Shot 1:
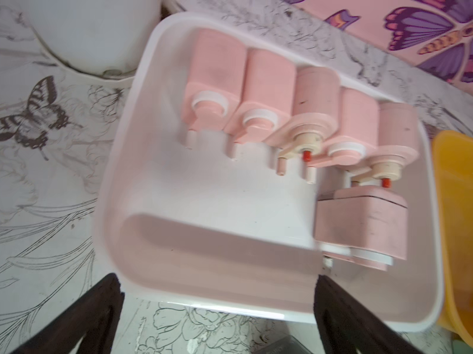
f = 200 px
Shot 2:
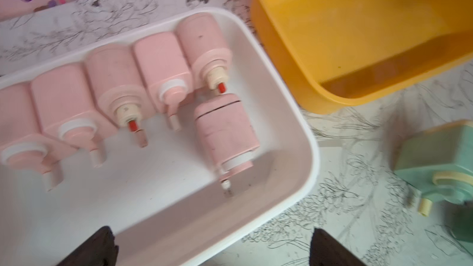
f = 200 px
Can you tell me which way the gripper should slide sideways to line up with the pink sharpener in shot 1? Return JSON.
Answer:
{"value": "right"}
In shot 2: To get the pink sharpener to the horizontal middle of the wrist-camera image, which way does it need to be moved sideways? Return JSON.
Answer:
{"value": "right"}
